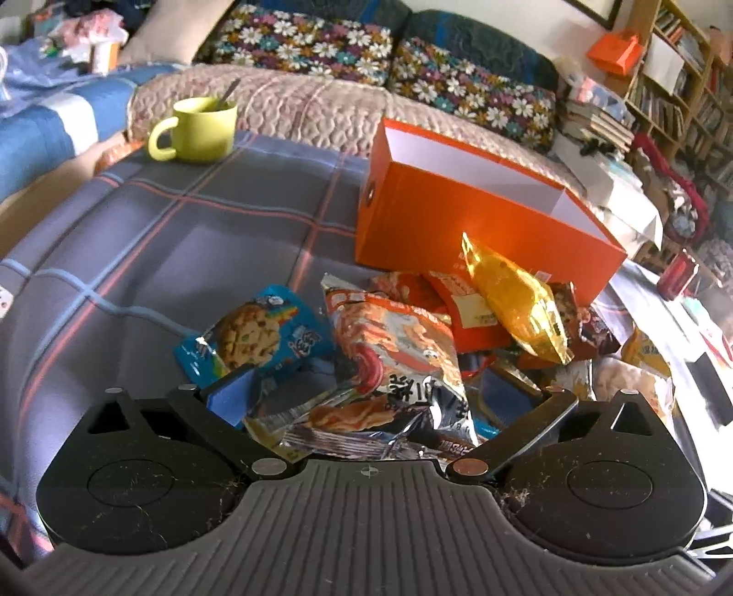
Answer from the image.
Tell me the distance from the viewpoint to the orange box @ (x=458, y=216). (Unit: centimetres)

around 27.0 centimetres

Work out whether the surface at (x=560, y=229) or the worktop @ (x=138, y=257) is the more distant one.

the surface at (x=560, y=229)

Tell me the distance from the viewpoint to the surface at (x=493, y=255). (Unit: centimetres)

around 25.1 centimetres

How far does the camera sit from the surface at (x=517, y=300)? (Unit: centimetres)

around 22.3 centimetres

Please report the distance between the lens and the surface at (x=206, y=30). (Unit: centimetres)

around 94.1 centimetres

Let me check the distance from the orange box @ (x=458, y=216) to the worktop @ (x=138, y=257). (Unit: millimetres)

around 267 millimetres

